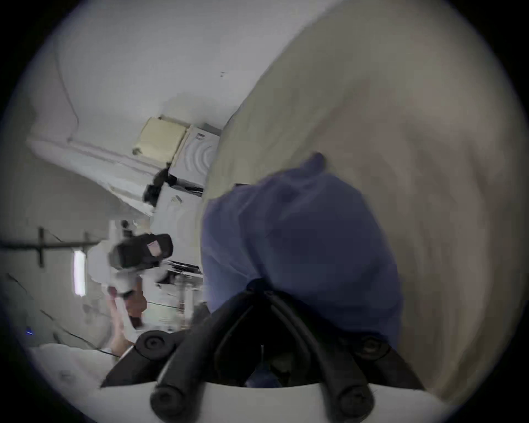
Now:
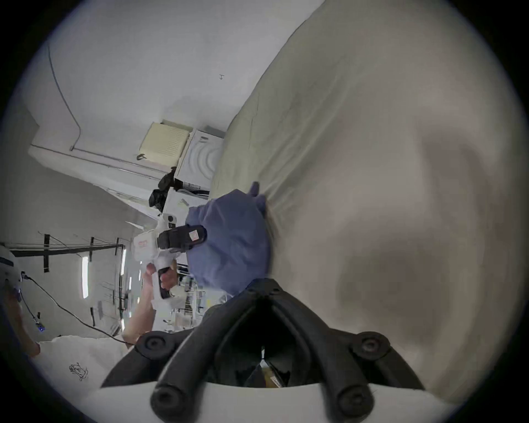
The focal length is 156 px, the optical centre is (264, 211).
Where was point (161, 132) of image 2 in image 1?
[158, 127]
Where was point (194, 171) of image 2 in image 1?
[189, 167]
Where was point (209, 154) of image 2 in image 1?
[205, 151]
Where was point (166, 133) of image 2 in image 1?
[163, 128]
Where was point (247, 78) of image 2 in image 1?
[243, 75]
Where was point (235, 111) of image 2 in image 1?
[231, 108]
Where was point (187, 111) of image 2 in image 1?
[184, 108]
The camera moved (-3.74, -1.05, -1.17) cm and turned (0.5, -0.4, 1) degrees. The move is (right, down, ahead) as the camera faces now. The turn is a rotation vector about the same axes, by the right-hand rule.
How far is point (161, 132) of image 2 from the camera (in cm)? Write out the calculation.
Same point in image 1: (158, 127)
Lens distortion: too large to triangulate
Depth by eye ~ 124.4 cm
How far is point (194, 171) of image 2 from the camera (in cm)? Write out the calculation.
Same point in image 1: (189, 167)
Lens distortion: too large to triangulate
Depth by eye ~ 123.9 cm
